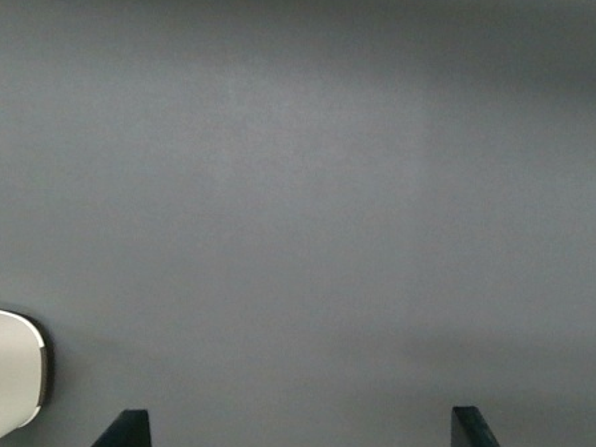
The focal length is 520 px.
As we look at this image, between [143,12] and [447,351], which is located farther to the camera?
[143,12]

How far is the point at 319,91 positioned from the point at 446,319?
0.279 metres

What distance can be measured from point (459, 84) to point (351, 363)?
0.319 metres

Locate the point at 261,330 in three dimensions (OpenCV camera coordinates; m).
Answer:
(-0.040, 0.119, 0.570)

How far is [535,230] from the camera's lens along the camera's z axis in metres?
0.524

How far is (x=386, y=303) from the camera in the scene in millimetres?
549

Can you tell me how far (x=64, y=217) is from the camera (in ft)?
1.967

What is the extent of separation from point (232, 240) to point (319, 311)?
0.407 feet

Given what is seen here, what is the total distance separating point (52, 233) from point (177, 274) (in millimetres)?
152

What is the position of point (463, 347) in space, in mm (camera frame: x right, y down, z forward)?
(178, 134, 538)

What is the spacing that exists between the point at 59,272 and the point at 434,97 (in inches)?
18.06

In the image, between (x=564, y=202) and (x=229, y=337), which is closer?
(x=564, y=202)

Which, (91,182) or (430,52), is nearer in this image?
(430,52)

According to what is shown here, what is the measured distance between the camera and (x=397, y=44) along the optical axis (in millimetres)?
539

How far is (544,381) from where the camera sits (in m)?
0.526

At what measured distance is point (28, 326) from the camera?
0.597 m

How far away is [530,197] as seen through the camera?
1.718ft

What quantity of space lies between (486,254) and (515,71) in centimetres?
19.2

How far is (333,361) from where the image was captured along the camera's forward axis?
1.836 feet

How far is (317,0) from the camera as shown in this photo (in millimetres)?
550

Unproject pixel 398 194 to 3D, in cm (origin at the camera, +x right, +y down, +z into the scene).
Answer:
(10.7, -3.0, 54.4)
